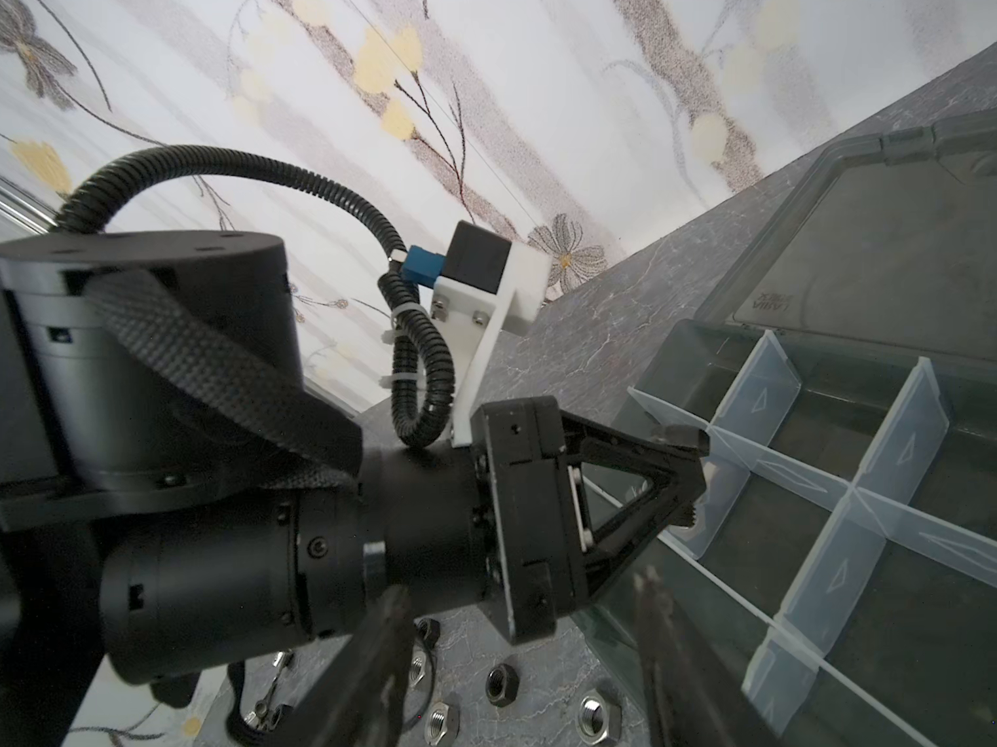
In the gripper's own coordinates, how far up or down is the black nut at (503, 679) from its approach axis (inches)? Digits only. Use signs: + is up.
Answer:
-9.5
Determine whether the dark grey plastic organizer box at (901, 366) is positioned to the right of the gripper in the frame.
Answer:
Yes.
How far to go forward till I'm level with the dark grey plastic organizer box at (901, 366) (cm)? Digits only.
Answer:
12.0
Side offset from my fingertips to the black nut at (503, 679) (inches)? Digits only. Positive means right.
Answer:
-0.4
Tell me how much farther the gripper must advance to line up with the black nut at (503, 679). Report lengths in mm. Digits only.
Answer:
121
